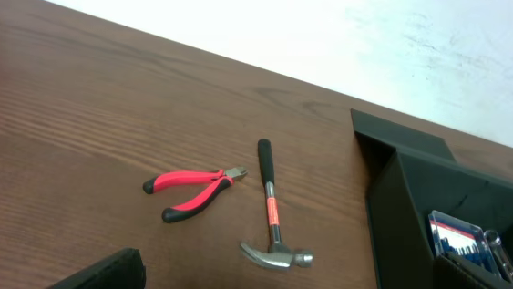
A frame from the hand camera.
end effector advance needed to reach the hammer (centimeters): 12.8
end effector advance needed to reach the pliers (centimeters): 20.6
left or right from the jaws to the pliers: left
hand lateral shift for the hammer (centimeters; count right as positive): -0.9
